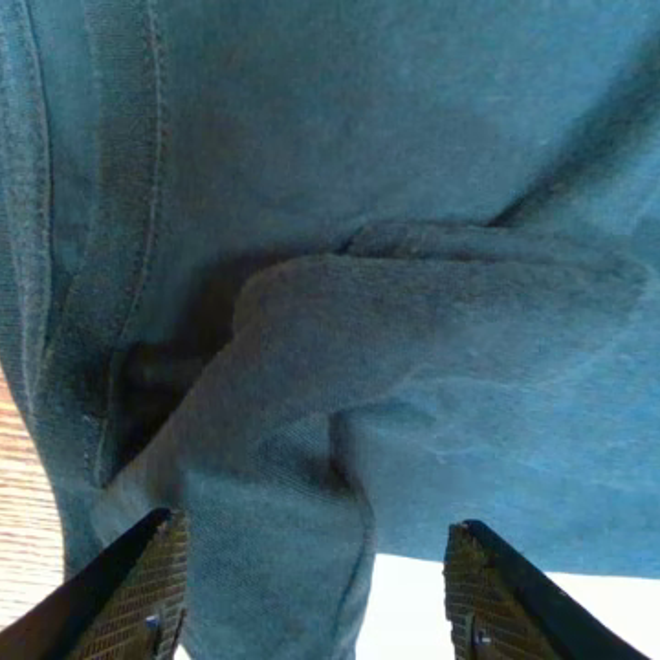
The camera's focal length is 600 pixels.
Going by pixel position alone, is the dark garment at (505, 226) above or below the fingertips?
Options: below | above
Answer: above
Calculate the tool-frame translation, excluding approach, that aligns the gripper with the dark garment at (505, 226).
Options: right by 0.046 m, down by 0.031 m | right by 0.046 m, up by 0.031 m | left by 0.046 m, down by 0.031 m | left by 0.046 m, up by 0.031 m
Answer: right by 0.046 m, up by 0.031 m
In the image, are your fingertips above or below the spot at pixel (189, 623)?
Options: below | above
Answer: above
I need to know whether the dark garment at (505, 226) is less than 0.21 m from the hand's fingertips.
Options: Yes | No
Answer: Yes
